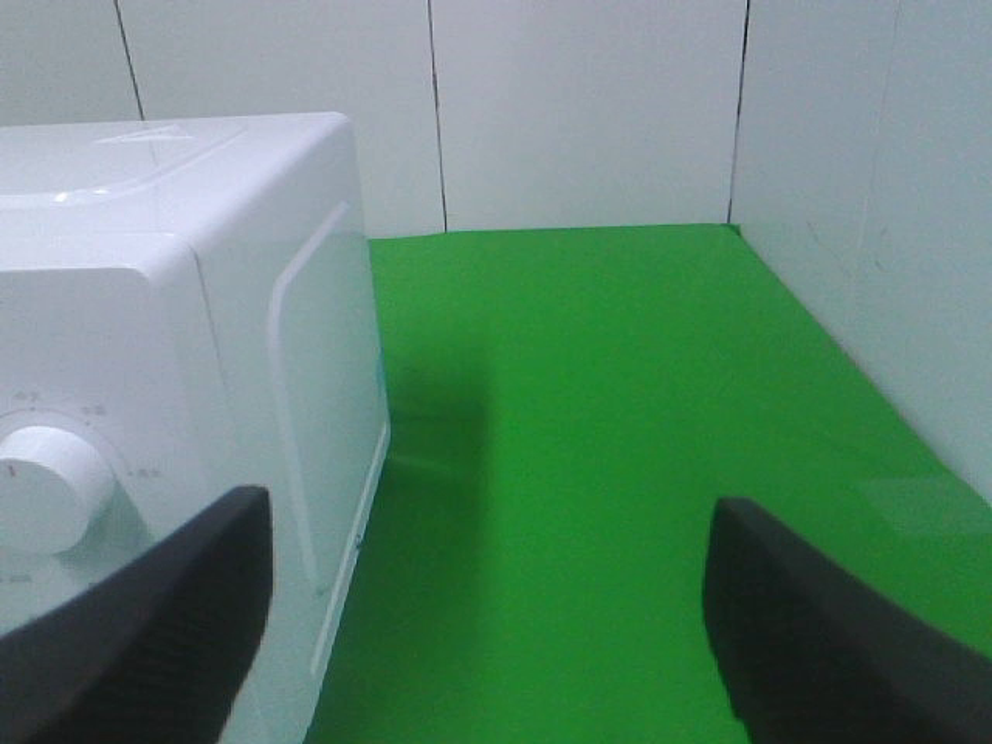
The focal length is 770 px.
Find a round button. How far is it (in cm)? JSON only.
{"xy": [56, 481], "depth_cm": 23.1}
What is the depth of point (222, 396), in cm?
26.2
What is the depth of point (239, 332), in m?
0.273
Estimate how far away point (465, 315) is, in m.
0.736
